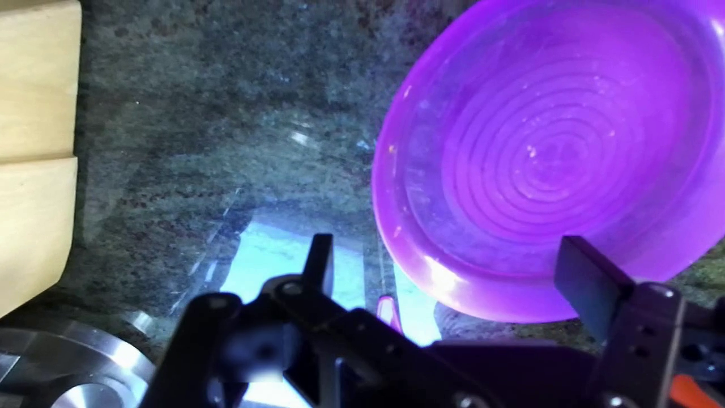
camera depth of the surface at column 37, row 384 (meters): 0.306
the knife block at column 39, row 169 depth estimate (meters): 0.209
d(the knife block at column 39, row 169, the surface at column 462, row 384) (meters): 0.232
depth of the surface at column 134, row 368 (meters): 0.319
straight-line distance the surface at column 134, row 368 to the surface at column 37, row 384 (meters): 0.065
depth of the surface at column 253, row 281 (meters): 0.305
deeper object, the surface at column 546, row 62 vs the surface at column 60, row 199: surface at column 60, row 199
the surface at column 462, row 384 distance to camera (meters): 0.073
